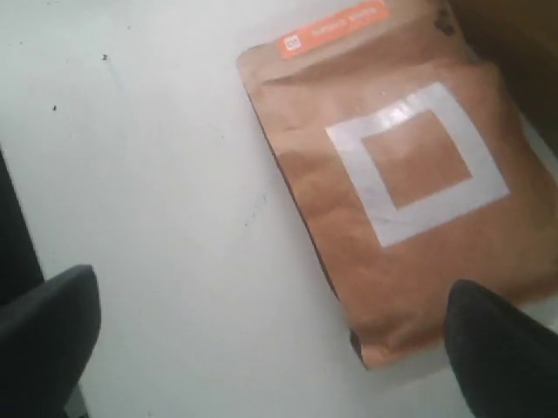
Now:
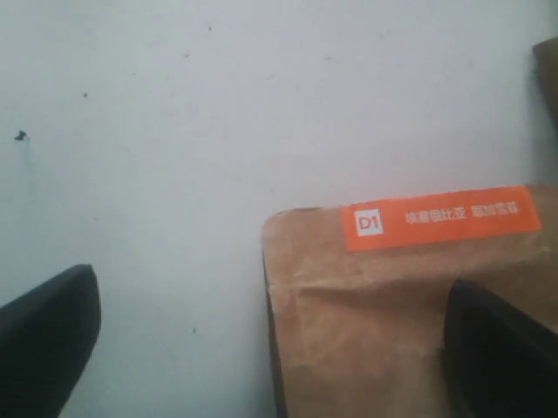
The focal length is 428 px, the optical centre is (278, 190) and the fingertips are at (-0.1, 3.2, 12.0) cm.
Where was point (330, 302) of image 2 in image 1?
[278, 85]
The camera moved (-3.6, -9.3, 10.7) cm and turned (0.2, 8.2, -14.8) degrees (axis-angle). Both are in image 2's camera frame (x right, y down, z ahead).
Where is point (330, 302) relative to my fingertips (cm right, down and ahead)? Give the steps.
In image 1: (278, 85)
Lens distortion: small
With the camera's turn undone = (278, 85) rotated by (-0.2, -8.2, 14.8) degrees = (244, 82)
Disparity in y = 82 - 302 = -220 px
Pixels from centre = 82 - 190 = -108 px
Depth = (focal length * move down - pixels from centre * move ahead) / disparity = (428 * (-9.3) - (-108) * 10.7) / (-220) = (-3980.4 - (-1155.6)) / (-220) = -2824.8 / (-220) = 12.8 cm
Right of the camera = (x - centre x) * depth / focal length = (330 - 278) * 12.8 / 428 = 1.6 cm
Down from the camera = (y - centre y) * depth / focal length = (302 - 190) * 12.8 / 428 = 3.3 cm
Offset = (right, down, depth) - fingertips = (1.6, 3.3, 12.8) - (-0.1, 3.2, 12.0) = (1.7, 0.1, 0.8) cm
Would closing now pinch that exact spot? maybe
